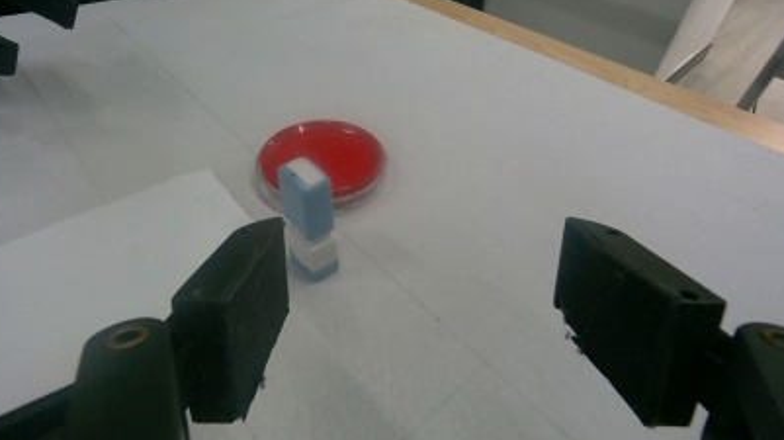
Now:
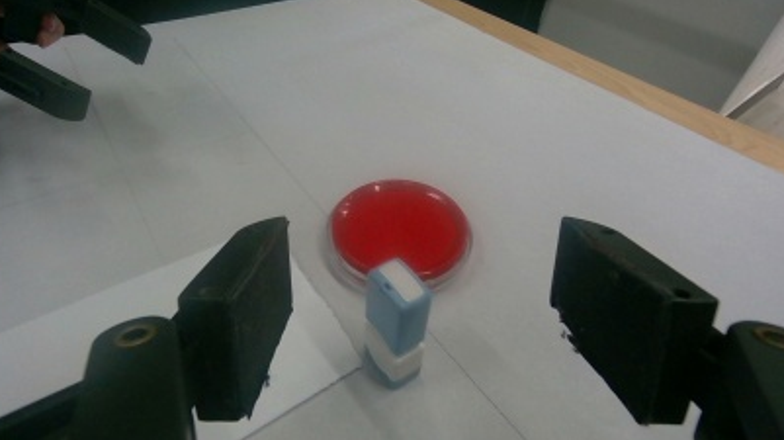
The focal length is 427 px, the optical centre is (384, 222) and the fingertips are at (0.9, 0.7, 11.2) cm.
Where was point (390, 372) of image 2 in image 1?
[308, 263]
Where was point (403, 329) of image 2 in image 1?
[310, 213]
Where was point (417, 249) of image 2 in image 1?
[336, 172]
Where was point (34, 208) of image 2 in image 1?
out of view
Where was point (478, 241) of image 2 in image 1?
[394, 166]
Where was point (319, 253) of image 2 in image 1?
[250, 185]
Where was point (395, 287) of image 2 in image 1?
[299, 175]
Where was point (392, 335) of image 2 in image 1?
[301, 221]
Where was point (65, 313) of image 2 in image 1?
[12, 249]
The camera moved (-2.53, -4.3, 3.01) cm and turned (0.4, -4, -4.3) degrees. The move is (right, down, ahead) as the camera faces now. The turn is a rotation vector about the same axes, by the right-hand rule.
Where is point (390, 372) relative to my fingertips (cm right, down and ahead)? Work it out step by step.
Same point in image 1: (308, 263)
Lens distortion: small
Without the rotation = (308, 263) rotated by (-0.4, 4, 4.3) degrees = (335, 261)
Disparity in y = 261 - 372 = -111 px
Pixels from centre = 261 - 222 = 39 px
Depth = (focal length × move down - pixels from centre × move ahead) / disparity = (427 × (-4.3) - 39 × 3.01) / (-111) = (-1836.1 - 117.39) / (-111) = -1953.49 / (-111) = 17.6 cm
Right of the camera = (x - centre x) × depth / focal length = (390 - 384) × 17.6 / 427 = 0.2 cm
Down from the camera = (y - centre y) × depth / focal length = (372 - 222) × 17.6 / 427 = 6.2 cm
Offset = (right, down, depth) - fingertips = (0.2, 6.2, 17.6) - (0.9, 0.7, 11.2) = (-0.7, 5.5, 6.4) cm
Between the fingers? no
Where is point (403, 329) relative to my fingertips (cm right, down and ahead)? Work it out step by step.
Same point in image 1: (310, 213)
Lens distortion: small
Without the rotation = (310, 213) rotated by (-0.4, 4, 4.3) degrees = (341, 212)
Disparity in y = 212 - 329 = -117 px
Pixels from centre = 212 - 222 = -10 px
Depth = (focal length × move down - pixels from centre × move ahead) / disparity = (427 × (-4.3) - (-10) × 3.01) / (-117) = (-1836.1 - (-30.1)) / (-117) = -1806 / (-117) = 15.4 cm
Right of the camera = (x - centre x) × depth / focal length = (403 - 384) × 15.4 / 427 = 0.7 cm
Down from the camera = (y - centre y) × depth / focal length = (329 - 222) × 15.4 / 427 = 3.9 cm
Offset = (right, down, depth) - fingertips = (0.7, 3.9, 15.4) - (0.9, 0.7, 11.2) = (-0.2, 3.2, 4.2) cm
Between the fingers? no
